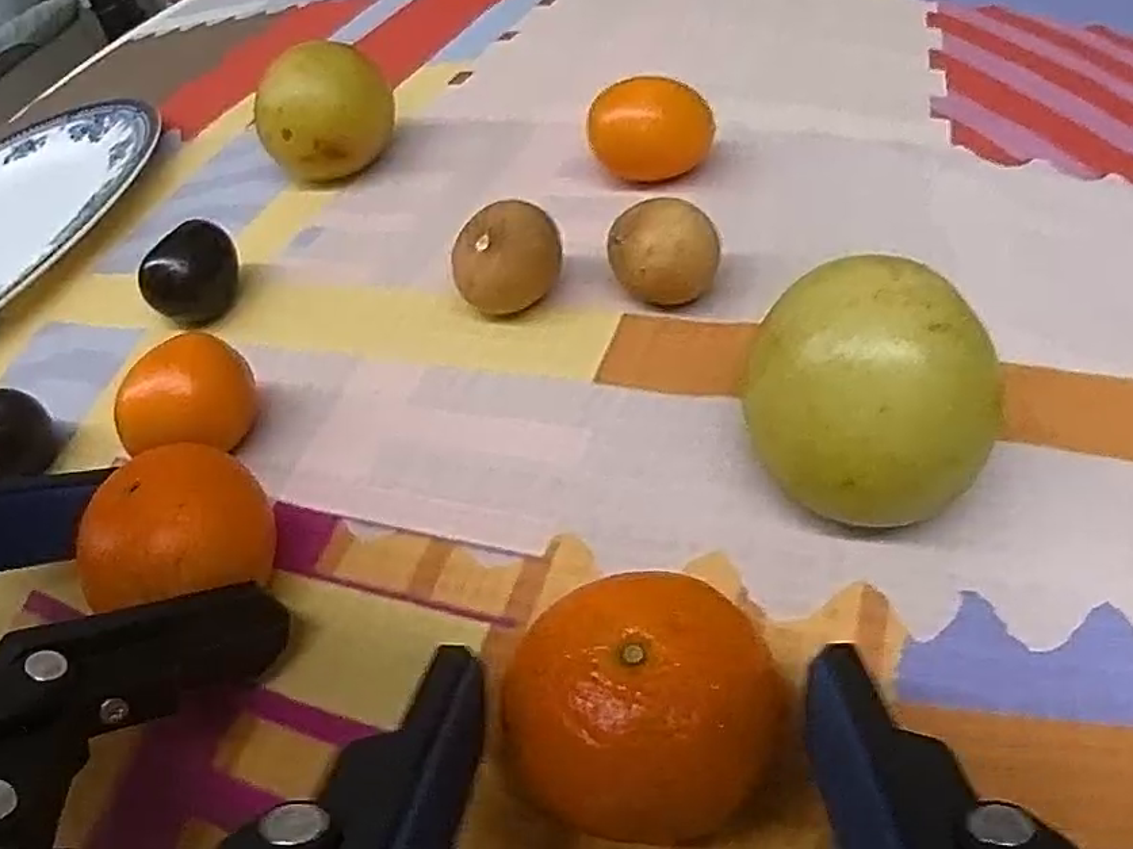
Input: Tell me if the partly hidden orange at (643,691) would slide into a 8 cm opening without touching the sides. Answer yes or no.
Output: yes
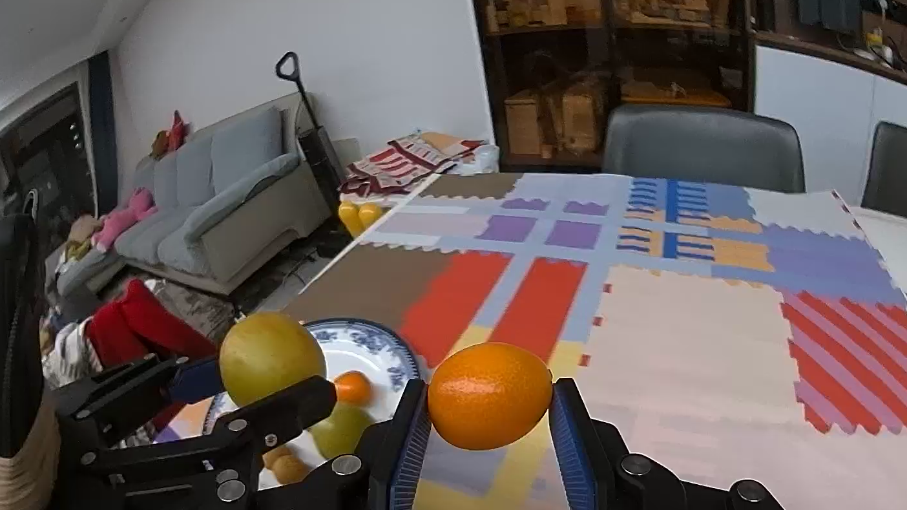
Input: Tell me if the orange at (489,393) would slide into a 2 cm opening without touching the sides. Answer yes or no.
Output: no
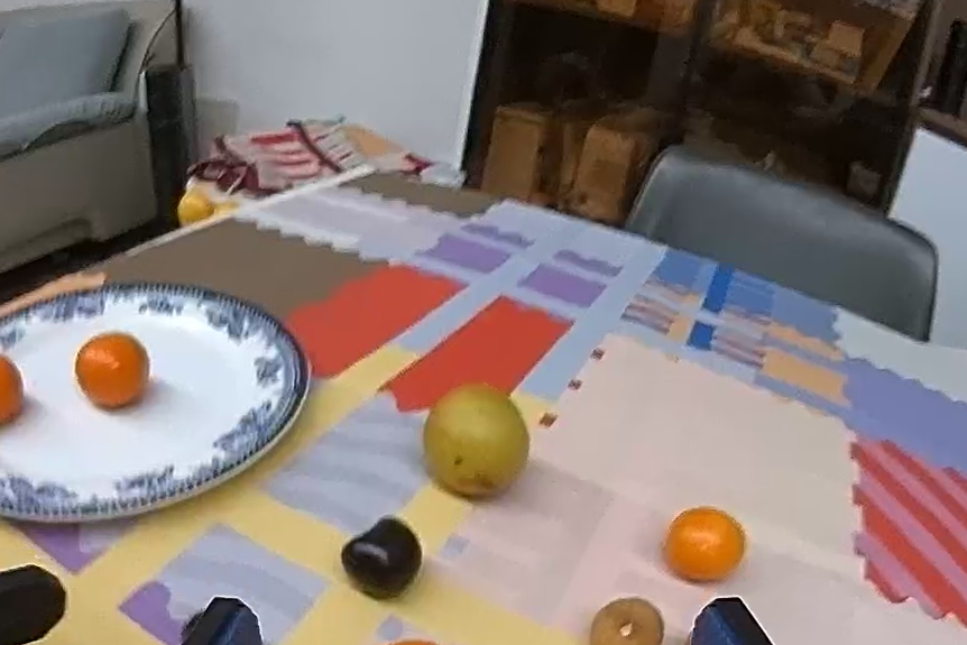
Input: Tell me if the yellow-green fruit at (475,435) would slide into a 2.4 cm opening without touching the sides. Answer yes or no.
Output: no
